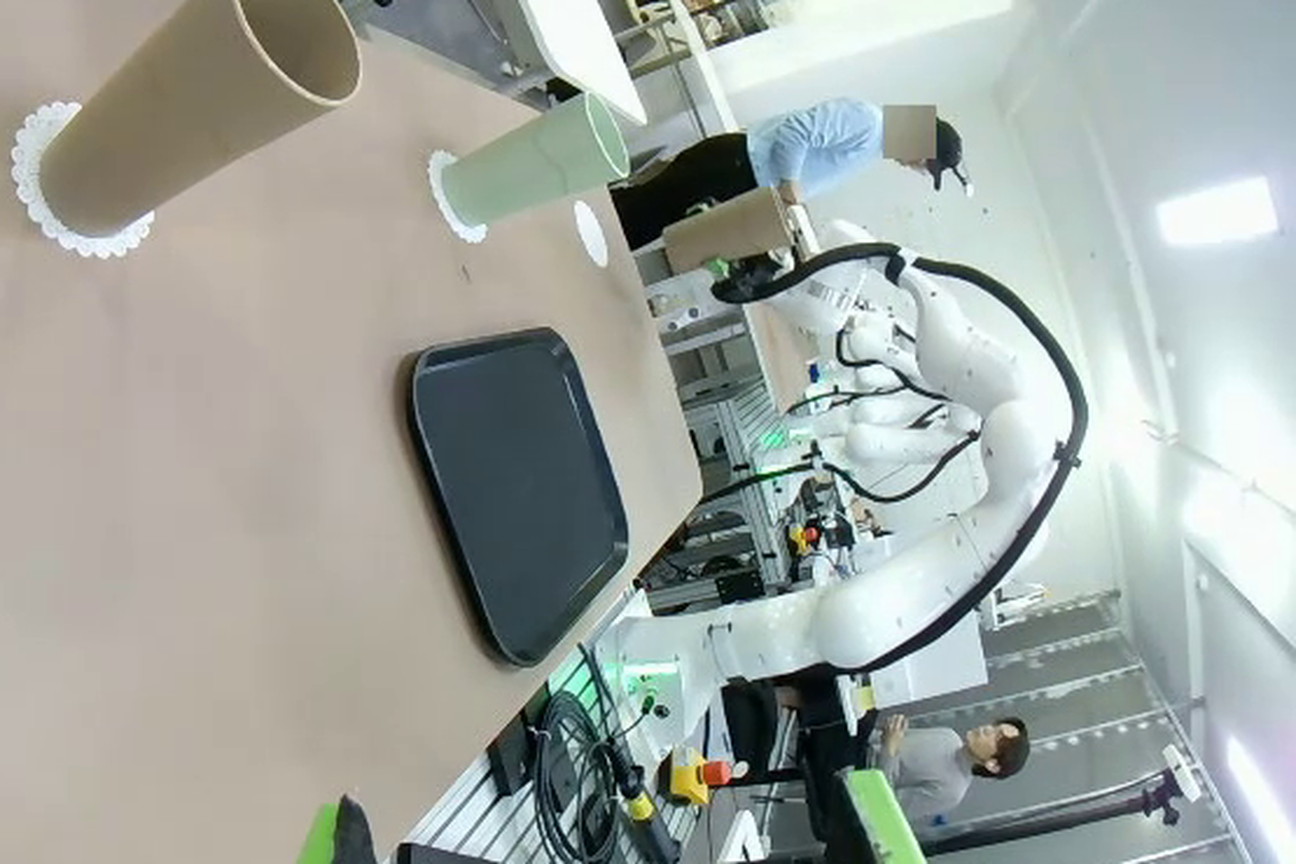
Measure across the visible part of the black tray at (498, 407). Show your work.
Physical size ≈ 26.7 cm
Opposite edges: (475, 341), (571, 627)
Apparent size = √((571 − 475)² + (627 − 341)²) = 302 px
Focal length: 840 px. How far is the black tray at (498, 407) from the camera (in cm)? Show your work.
Depth = focal length × physical size / apparent size = 840 × 26.7 / 302 = 74.3 cm
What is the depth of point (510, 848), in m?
0.86
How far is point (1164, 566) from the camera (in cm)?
376.9
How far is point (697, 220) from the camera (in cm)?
102.9
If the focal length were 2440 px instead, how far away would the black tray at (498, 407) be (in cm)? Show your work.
Depth = focal length × physical size / apparent size = 2440 × 26.7 / 302 = 215.7 cm
